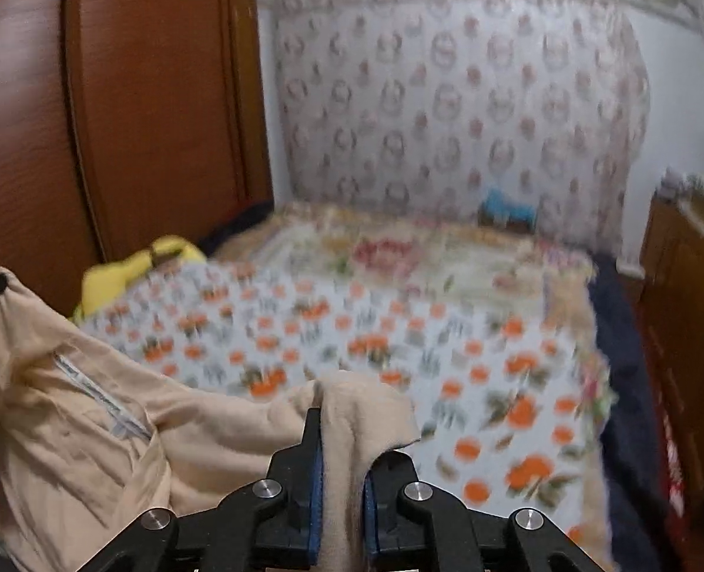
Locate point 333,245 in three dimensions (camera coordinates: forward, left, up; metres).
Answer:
(1.380, 0.070, 0.155)

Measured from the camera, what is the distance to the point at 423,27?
1685 mm

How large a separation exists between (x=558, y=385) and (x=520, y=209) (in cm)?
180.5

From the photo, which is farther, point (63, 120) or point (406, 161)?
point (406, 161)

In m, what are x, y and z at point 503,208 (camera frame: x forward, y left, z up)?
(1.901, -0.853, 0.450)

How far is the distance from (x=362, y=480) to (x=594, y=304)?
1.146m

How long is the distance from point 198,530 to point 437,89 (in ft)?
7.285

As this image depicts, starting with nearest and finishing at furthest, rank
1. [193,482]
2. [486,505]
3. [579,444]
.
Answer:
[193,482] → [486,505] → [579,444]

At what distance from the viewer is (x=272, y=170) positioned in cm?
248.9

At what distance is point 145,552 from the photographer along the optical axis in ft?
0.150

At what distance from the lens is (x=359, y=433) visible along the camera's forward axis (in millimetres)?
92

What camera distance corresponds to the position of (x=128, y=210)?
3.229 feet

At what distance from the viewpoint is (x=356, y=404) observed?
0.100 m

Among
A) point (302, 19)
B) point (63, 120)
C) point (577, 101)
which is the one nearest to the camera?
point (63, 120)

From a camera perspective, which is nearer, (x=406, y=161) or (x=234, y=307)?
(x=234, y=307)

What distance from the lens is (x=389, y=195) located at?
2.258 m

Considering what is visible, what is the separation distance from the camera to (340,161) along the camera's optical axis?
2.286m

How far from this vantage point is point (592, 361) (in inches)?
28.31

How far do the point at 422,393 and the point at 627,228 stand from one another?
2.135 m

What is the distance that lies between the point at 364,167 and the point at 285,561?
2332mm

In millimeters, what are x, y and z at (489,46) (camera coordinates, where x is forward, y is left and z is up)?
(1603, -772, 1361)

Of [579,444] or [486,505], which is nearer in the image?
[486,505]

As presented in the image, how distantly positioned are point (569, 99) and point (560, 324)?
58.14 inches
